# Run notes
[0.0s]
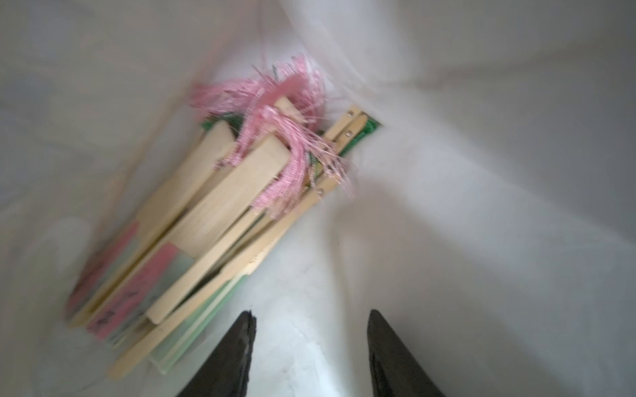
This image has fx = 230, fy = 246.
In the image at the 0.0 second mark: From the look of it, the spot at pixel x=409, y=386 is six centimetres from the camera.
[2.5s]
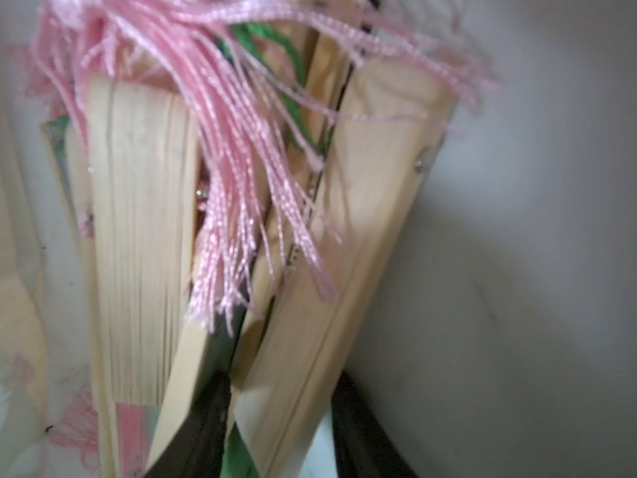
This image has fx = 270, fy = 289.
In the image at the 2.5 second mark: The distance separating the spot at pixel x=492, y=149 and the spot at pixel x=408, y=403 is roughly seven centimetres.
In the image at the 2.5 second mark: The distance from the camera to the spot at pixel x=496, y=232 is seven centimetres.
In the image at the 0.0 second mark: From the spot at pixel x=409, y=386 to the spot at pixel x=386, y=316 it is seven centimetres.
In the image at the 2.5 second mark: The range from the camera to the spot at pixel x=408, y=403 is nine centimetres.
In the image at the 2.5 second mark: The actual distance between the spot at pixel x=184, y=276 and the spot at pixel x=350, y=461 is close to seven centimetres.
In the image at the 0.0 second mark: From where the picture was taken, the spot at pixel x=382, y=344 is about eight centimetres away.
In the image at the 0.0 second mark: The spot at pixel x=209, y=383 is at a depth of six centimetres.
